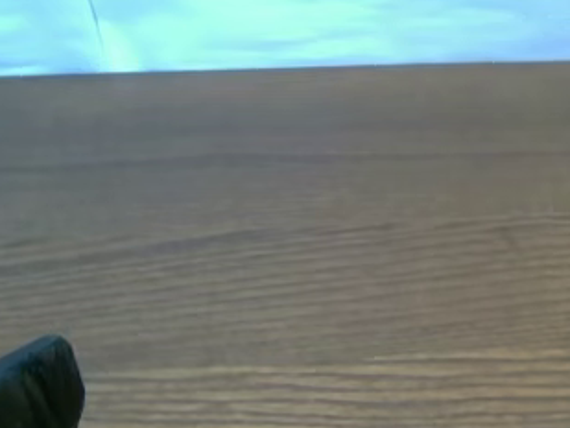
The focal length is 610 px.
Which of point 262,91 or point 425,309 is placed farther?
point 262,91

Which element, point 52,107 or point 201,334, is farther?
point 52,107

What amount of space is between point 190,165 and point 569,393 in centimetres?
35.6

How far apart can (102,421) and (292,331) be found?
120mm

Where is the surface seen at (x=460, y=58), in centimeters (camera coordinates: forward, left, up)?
(65.4, -19.7, 17.6)

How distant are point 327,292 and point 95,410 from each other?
157mm

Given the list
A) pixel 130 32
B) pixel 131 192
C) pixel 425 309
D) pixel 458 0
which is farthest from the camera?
pixel 130 32

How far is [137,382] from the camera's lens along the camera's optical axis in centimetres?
38.0

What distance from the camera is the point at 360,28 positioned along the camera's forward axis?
639 mm

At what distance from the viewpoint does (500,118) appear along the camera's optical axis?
56.2cm

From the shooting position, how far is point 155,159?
0.556 m

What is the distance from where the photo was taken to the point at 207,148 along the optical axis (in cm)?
56.5

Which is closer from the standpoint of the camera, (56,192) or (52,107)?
(56,192)

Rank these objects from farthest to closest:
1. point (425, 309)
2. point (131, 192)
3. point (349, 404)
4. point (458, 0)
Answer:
point (458, 0) > point (131, 192) > point (425, 309) > point (349, 404)

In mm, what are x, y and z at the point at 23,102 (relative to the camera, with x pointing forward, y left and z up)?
(649, 262, 114)

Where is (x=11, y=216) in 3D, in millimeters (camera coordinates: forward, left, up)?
(512, 213, -1)

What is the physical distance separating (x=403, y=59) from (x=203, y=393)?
441 millimetres

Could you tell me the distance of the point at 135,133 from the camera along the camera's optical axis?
0.589 meters

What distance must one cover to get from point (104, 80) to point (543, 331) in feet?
1.695

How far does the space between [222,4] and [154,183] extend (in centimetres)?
22.2

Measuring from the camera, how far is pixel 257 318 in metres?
0.409

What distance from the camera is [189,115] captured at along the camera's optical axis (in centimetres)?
60.8

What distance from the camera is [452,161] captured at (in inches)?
20.40
